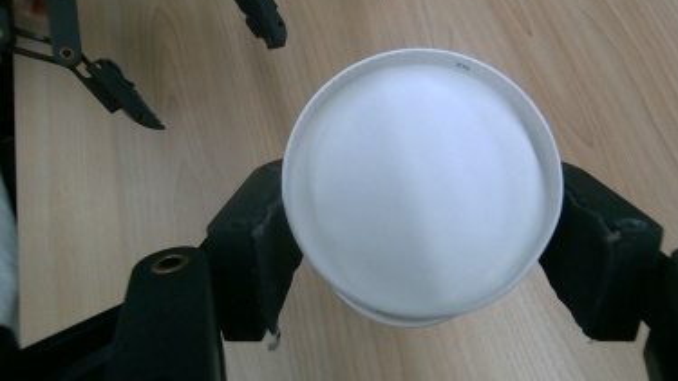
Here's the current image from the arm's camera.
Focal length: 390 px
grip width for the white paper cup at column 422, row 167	54 millimetres
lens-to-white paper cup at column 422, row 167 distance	80 millimetres
